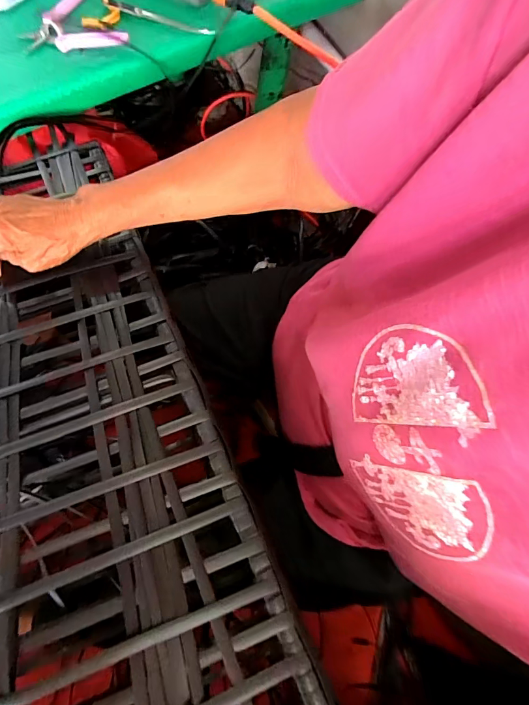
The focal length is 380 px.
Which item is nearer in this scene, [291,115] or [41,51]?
[291,115]

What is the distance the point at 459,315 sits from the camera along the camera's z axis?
202mm

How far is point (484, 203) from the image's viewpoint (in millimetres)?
205

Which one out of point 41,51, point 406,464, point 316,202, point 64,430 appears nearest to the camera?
point 406,464

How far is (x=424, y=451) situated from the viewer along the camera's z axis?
23.0 cm

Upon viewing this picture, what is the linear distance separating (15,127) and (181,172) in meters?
0.303

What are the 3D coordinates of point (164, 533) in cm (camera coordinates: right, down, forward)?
(-7.8, 13.4, 27.1)

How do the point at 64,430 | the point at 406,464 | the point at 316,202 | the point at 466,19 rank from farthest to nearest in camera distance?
the point at 316,202, the point at 64,430, the point at 406,464, the point at 466,19

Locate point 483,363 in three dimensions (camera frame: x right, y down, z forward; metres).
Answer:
(0.096, 0.005, 0.192)

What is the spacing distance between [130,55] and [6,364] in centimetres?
45.1

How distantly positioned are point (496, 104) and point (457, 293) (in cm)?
8.1

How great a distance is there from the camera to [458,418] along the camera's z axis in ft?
0.670

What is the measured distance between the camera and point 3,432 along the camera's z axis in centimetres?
28.9

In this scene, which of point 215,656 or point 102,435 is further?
point 102,435

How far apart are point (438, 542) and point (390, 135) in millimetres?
244

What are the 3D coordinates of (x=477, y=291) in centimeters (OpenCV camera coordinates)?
(9.4, -2.9, 19.3)

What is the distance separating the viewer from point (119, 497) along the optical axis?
0.281m

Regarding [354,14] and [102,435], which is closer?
[102,435]

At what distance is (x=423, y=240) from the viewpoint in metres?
0.247

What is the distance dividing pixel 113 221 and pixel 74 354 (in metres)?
0.130

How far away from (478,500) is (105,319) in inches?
12.23

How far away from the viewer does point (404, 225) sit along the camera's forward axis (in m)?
0.253

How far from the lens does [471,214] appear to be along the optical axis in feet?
0.701
